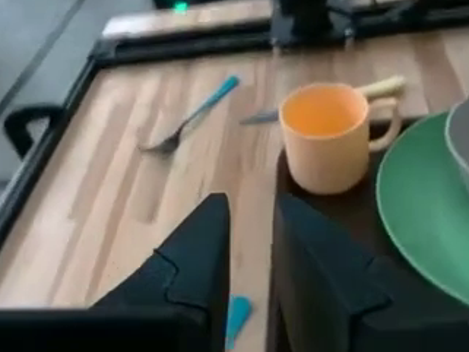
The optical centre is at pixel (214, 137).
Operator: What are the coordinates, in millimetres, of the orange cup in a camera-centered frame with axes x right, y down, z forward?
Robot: (119, -28, 505)
